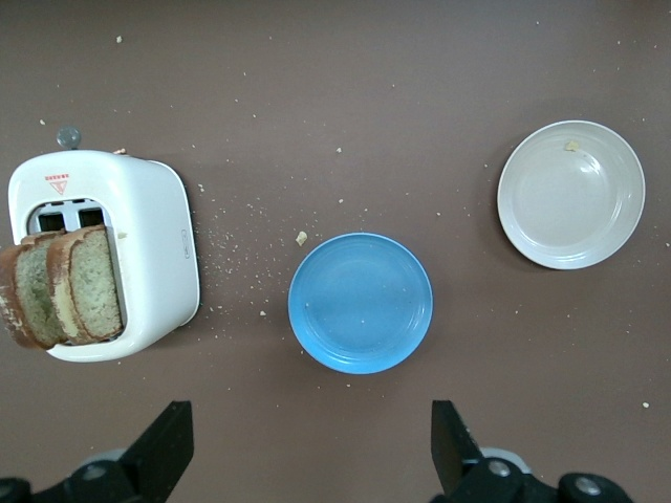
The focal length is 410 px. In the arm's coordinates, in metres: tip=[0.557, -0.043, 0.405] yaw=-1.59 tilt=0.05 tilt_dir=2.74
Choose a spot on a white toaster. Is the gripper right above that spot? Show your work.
White toaster: pixel (73, 189)
Where the gripper would land: (337, 261)
Gap right in the image ≈ -0.260 m
Gap up in the image ≈ 0.100 m
Image right, in the arm's axes = (cos(yaw), sin(yaw)) = (cos(-1.59), sin(-1.59)) = (-0.019, -1.000)
Image up, in the arm's axes = (-sin(yaw), cos(yaw)) = (1.000, -0.019)
Move = gap right * image right + gap up * image up = -0.260 * (-0.019, -1.000) + 0.100 * (1.000, -0.019) = (0.105, 0.258) m
New position = tip + move = (0.557, -0.043) + (0.105, 0.258) = (0.662, 0.215) m
Distance to move = sqrt(0.105^2 + 0.258^2) = 0.279 m
Lined up (within 0.02 m)? 0.279 >= 0.02, so no
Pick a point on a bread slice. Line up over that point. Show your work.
Bread slice: pixel (82, 287)
Where the gripper would land: (337, 261)
Gap right in the image ≈ -0.230 m
Gap up in the image ≈ 0.009 m (measured parallel to the ground, though from here the point appears below the landing spot)
Image right, in the arm's axes = (cos(yaw), sin(yaw)) = (cos(-1.59), sin(-1.59)) = (-0.019, -1.000)
Image up, in the arm's axes = (-sin(yaw), cos(yaw)) = (1.000, -0.019)
Move = gap right * image right + gap up * image up = -0.230 * (-0.019, -1.000) + 0.009 * (1.000, -0.019) = (0.013, 0.230) m
New position = tip + move = (0.557, -0.043) + (0.013, 0.230) = (0.570, 0.187) m
Distance to move = sqrt(0.013^2 + 0.230^2) = 0.230 m
Lined up already (within 0.02 m)? 0.230 >= 0.02, so no
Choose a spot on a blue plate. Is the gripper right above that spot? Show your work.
Blue plate: pixel (360, 292)
Where the gripper would land: (337, 261)
Gap right in the image ≈ 0.031 m
Gap up in the image ≈ -0.046 m
Image right, in the arm's axes = (cos(yaw), sin(yaw)) = (cos(-1.59), sin(-1.59)) = (-0.019, -1.000)
Image up, in the arm's axes = (-sin(yaw), cos(yaw)) = (1.000, -0.019)
Move = gap right * image right + gap up * image up = 0.031 * (-0.019, -1.000) + (-0.046) * (1.000, -0.019) = (-0.047, -0.030) m
New position = tip + move = (0.557, -0.043) + (-0.047, -0.030) = (0.510, -0.073) m
Distance to move = sqrt((-0.047)^2 + (-0.030)^2) = 0.056 m
Lined up (within 0.02 m)? 0.056 >= 0.02, so no
